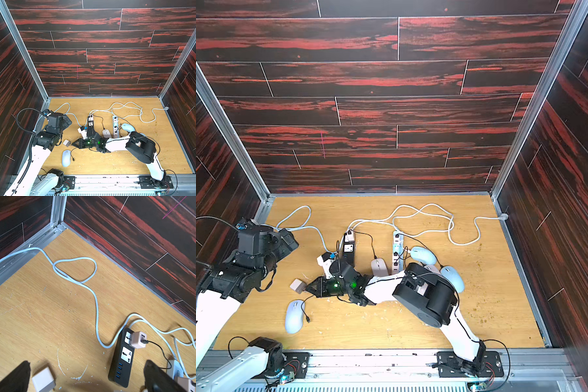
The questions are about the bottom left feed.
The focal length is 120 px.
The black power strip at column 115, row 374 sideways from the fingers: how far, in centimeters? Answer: Maybe 8.4 cm to the right.
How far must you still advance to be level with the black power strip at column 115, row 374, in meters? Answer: Around 0.135 m to go.
